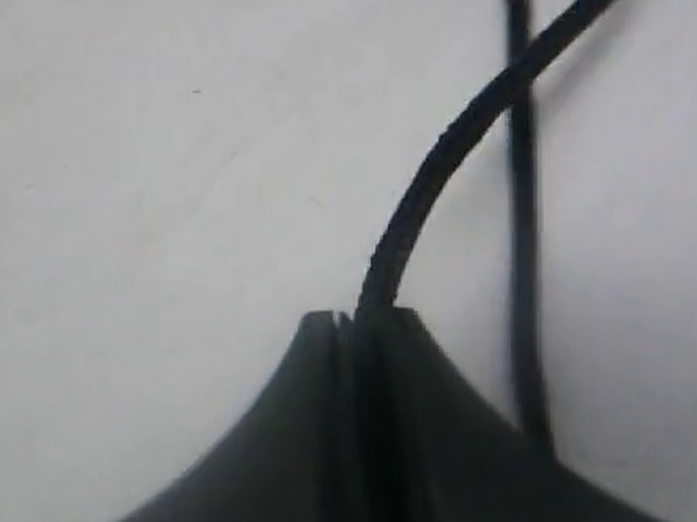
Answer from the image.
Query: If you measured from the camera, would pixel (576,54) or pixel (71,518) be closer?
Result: pixel (576,54)
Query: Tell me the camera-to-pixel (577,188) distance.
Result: ~19.8 cm
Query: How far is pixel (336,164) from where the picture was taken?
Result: ~22.0 cm
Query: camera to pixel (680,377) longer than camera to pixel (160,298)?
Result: no
